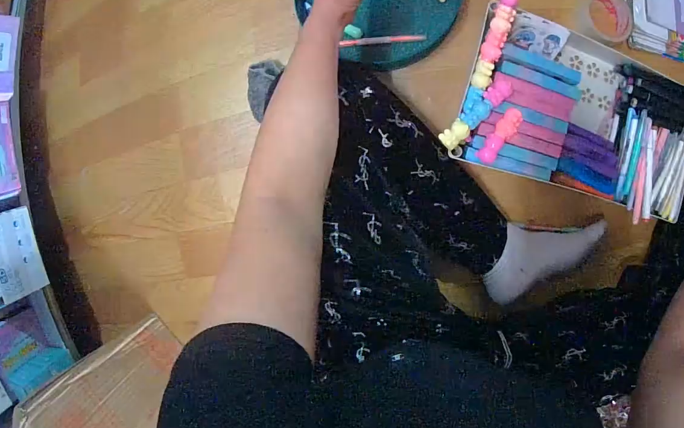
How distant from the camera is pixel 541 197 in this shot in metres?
0.515

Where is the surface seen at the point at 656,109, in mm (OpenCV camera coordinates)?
(457, -156, 387)

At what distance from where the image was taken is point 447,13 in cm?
47.2

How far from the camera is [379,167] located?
0.406 m

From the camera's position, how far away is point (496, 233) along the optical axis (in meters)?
0.475

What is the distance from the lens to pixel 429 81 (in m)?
0.504

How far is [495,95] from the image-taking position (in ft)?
1.359

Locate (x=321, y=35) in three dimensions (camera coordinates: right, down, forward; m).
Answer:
(-0.028, -0.177, 0.344)

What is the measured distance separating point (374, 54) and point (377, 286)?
1.060 feet

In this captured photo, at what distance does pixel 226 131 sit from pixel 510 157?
447 millimetres

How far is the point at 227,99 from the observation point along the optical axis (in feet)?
1.944

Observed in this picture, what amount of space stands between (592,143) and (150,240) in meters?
0.777

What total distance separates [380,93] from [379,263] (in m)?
0.195

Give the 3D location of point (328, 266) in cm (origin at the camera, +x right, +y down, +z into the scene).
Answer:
(-1.6, 5.8, 41.1)

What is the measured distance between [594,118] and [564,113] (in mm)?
83

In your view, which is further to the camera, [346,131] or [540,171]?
[540,171]

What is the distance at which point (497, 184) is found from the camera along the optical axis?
1.690 feet

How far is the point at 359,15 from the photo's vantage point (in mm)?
491

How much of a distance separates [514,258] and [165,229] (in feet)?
1.941
